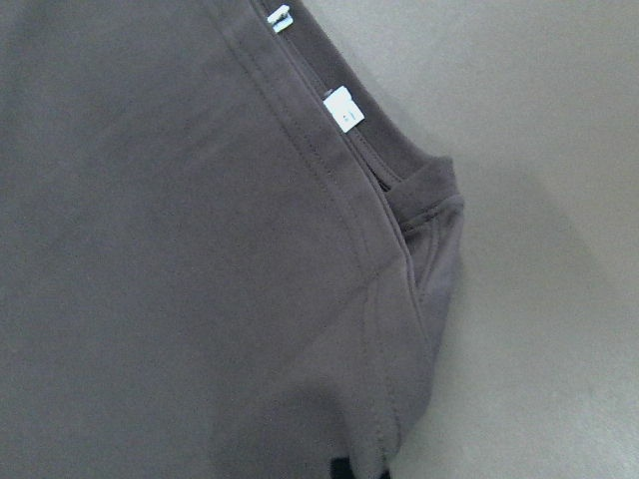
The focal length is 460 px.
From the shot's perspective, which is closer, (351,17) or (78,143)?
(351,17)

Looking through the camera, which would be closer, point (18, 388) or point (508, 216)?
point (508, 216)

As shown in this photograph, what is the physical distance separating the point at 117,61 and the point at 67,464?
22.0 centimetres

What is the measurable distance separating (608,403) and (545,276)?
6.5cm

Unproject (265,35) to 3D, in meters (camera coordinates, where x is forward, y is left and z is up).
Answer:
(0.232, 0.028, 0.102)

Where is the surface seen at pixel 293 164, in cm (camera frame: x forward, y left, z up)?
(23.0, 1.4, 3.7)

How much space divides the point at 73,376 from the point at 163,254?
0.275 feet

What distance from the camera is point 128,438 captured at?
24.0cm

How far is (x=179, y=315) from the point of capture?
241mm

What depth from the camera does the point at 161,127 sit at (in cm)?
25.1

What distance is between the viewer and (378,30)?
0.729ft

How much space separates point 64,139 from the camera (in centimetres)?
26.0

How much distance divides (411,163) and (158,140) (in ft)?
0.449

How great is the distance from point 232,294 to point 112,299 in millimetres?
69

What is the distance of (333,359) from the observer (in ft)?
0.690

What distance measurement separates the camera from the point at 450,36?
0.717ft

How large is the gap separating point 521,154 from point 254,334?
0.509 ft

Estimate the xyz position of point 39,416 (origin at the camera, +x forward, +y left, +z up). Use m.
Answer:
(0.251, 0.154, -0.098)

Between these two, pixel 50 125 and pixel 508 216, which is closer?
pixel 508 216

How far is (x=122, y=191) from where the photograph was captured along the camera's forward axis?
254 millimetres

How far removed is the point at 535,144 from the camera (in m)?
0.215
